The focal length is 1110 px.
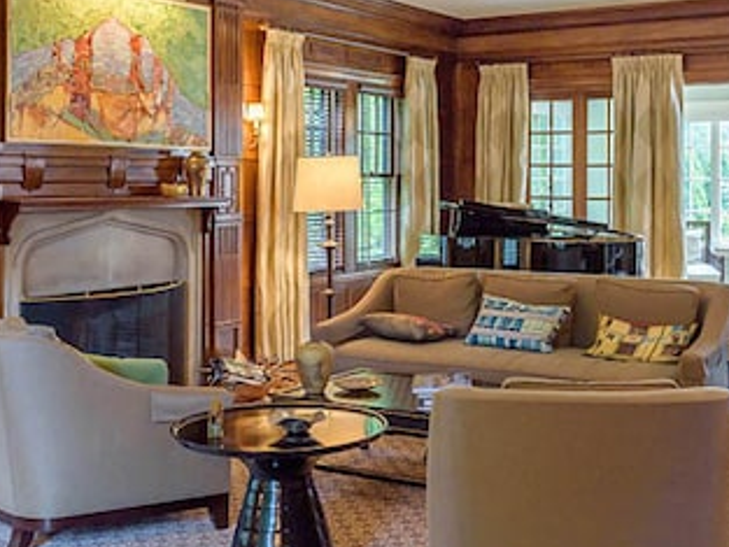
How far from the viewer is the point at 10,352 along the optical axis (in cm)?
393

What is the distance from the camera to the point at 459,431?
9.17 feet

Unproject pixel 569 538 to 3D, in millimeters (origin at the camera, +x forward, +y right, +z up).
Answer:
(2771, 518, -670)

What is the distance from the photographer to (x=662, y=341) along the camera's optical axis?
5582 mm

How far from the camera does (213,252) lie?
7.22 metres

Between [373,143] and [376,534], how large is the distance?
19.3 feet

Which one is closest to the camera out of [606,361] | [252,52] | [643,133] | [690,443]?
[690,443]

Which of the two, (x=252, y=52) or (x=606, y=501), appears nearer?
(x=606, y=501)

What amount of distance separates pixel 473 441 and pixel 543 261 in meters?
4.38

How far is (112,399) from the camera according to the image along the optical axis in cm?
407

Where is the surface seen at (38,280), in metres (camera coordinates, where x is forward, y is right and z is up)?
(5.97, -1.73, -0.04)

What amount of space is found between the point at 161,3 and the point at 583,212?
5072mm

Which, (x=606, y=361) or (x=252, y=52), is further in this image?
(x=252, y=52)

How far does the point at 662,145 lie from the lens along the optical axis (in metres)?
9.65

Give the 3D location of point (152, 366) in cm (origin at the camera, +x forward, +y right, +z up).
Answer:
(467, -88, -39)

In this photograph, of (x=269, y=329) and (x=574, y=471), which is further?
(x=269, y=329)

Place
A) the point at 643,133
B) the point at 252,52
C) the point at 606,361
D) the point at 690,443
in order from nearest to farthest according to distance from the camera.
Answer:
the point at 690,443
the point at 606,361
the point at 252,52
the point at 643,133

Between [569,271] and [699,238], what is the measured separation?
256 inches

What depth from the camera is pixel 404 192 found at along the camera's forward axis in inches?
395

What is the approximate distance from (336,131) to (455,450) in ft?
21.6

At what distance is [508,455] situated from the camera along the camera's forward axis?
276 centimetres

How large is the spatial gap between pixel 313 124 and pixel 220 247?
1.97m

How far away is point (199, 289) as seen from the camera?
701cm
